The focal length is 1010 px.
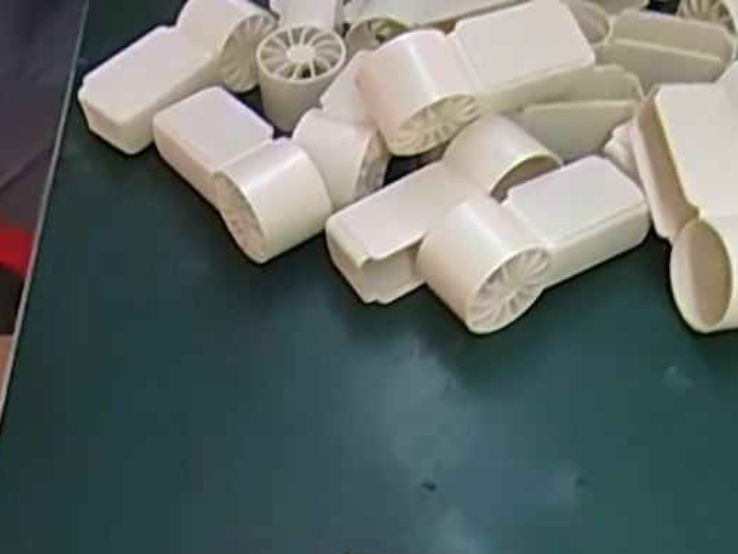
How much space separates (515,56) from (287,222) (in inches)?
4.32

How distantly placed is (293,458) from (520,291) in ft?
0.342

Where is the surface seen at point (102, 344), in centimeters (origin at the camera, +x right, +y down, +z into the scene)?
(-10.1, 2.5, 38.0)

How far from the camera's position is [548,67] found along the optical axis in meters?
0.400

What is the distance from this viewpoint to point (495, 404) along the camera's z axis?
35.6 cm

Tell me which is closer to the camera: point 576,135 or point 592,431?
point 592,431

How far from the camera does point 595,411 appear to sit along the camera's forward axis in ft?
1.154

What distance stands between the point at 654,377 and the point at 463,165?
10.9 centimetres

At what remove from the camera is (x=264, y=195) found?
39.0 cm

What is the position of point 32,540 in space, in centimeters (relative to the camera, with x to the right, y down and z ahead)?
(-10.9, 8.6, 32.7)

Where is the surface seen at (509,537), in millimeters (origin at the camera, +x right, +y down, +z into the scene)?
(44, 82, 317)

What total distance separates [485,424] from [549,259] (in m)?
0.065

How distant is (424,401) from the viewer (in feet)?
1.158

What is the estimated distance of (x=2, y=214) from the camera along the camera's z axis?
0.747m

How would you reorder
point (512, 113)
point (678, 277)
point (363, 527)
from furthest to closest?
point (512, 113) > point (678, 277) > point (363, 527)

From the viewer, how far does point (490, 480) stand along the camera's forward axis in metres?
0.331

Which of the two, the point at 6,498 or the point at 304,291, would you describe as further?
the point at 304,291

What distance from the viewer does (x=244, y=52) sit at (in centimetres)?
46.4

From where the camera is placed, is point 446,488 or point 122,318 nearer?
point 446,488

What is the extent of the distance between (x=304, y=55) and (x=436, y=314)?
141 mm

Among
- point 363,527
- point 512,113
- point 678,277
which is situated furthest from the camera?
point 512,113

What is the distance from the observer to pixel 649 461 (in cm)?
33.9

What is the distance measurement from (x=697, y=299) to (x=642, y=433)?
5.4 cm
